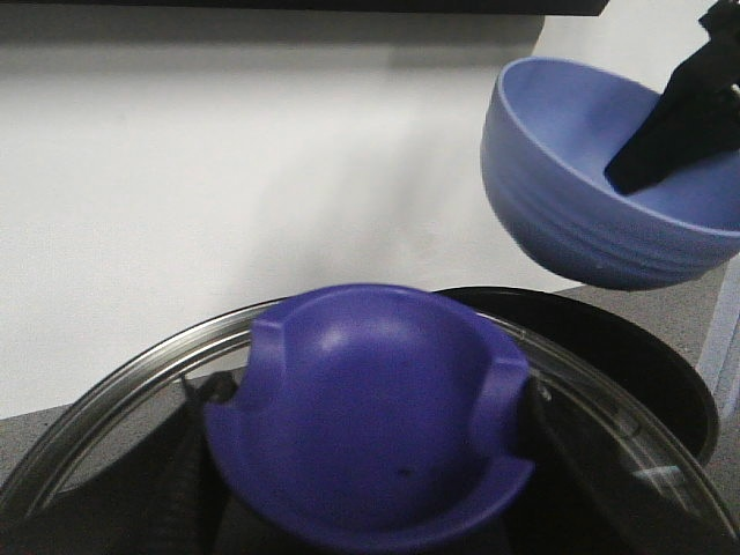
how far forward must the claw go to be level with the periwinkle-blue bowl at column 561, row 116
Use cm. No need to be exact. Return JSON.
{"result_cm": 24}

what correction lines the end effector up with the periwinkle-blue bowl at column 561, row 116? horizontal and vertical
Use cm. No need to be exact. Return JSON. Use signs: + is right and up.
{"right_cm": 12, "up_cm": 3}

